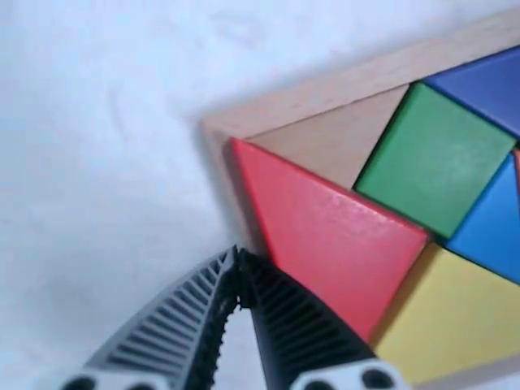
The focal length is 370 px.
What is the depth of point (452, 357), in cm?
13.1
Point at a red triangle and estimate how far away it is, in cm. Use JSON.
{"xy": [340, 244], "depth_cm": 12.0}
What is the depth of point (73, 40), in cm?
10.4
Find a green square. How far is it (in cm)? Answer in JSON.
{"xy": [437, 154], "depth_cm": 11.1}
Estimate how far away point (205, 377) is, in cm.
8.5
